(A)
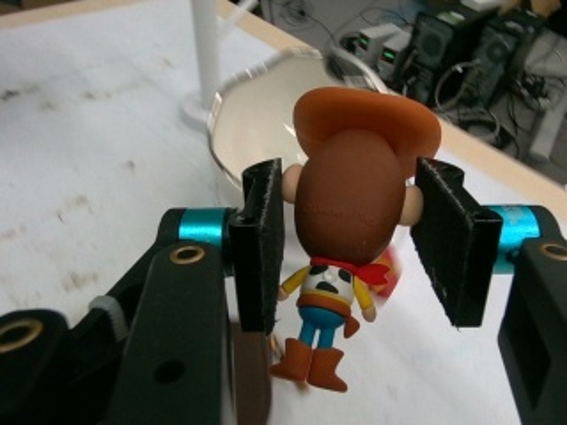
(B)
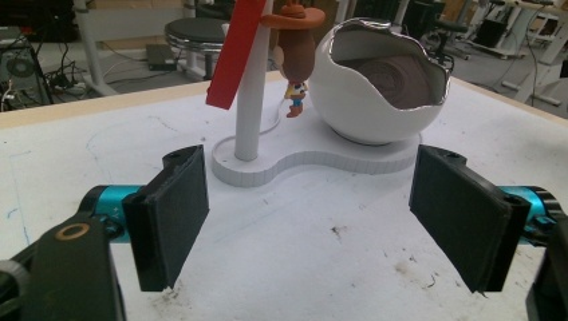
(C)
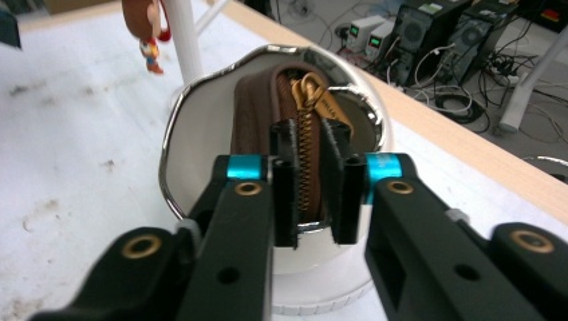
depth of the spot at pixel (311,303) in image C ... 17.3 cm
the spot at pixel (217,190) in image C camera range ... 8.1 cm
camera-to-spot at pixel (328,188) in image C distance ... 9.9 cm
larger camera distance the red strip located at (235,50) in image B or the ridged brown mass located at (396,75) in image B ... The ridged brown mass
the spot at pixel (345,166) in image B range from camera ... 28.0 cm
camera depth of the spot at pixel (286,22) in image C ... 194.1 cm
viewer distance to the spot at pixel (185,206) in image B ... 8.5 cm
